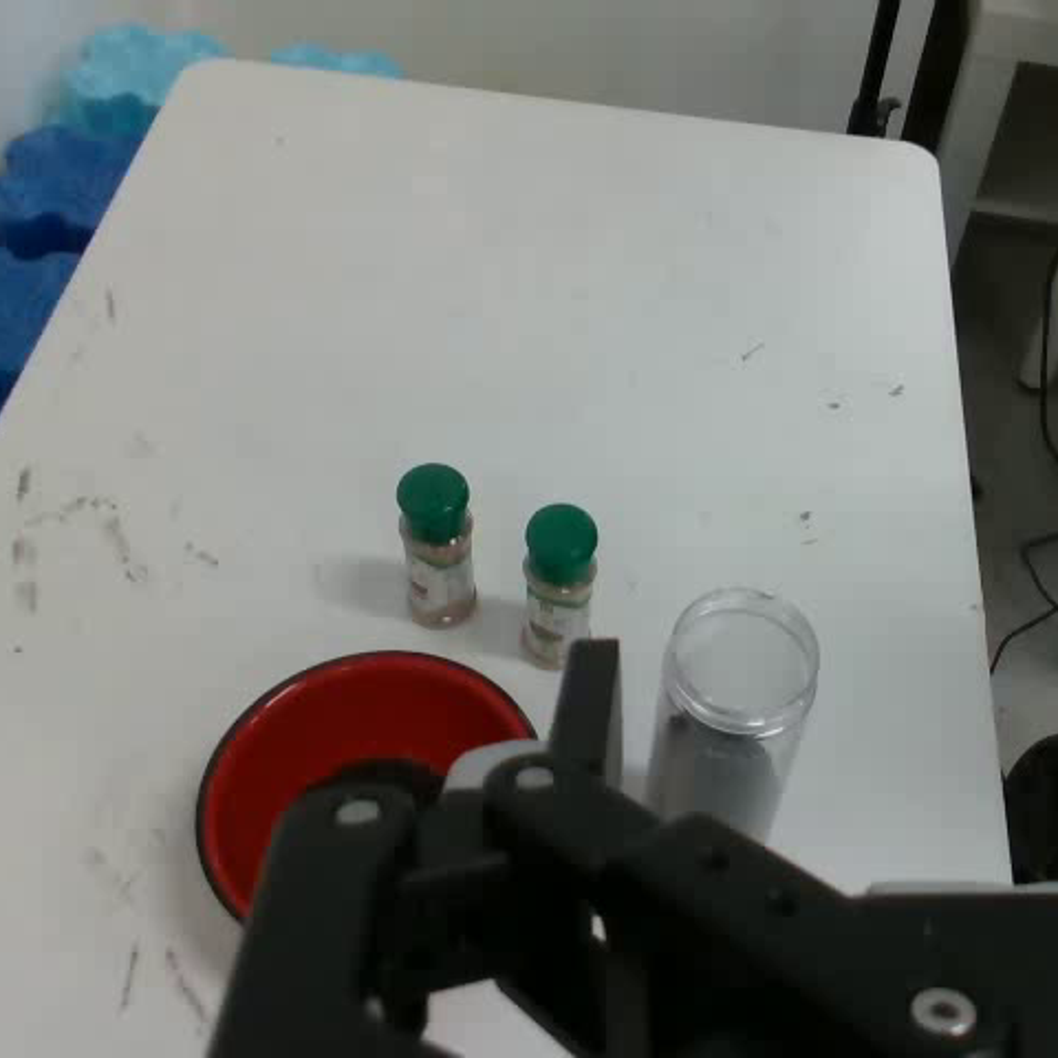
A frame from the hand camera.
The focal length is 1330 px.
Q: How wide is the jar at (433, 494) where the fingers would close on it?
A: Around 3.4 centimeters across.
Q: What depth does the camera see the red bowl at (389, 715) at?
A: Around 67.3 centimeters.
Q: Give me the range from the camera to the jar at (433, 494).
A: Around 67.4 centimeters.
